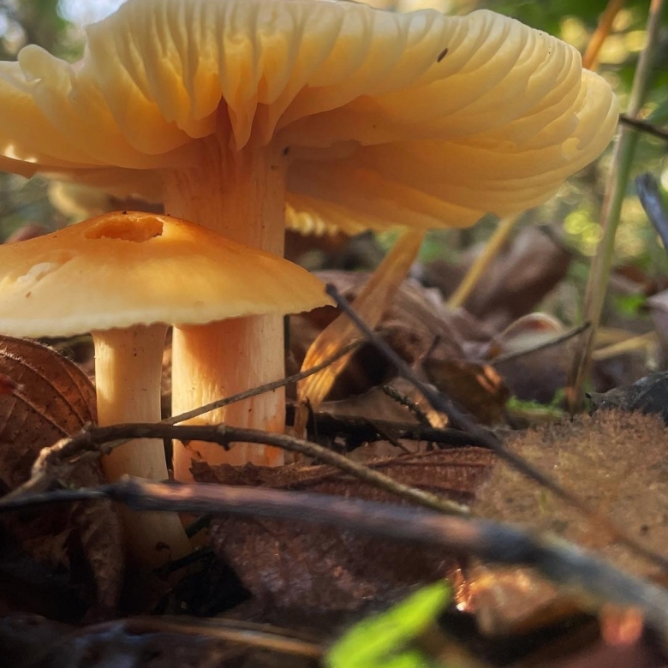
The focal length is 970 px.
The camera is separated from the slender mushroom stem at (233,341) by 0.10 meters.
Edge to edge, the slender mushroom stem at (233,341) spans 0.01 meters.
